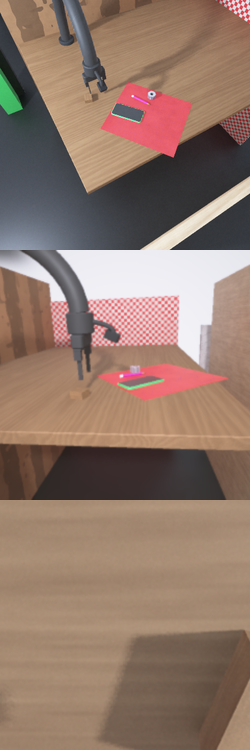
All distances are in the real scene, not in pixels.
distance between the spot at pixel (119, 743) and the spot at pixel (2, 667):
47 mm
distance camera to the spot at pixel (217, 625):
161 mm
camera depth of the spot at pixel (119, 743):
177 mm
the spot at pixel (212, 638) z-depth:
162 mm
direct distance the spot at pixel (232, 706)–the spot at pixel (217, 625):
25 mm
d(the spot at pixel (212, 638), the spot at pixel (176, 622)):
12 mm
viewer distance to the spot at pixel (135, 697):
170 mm
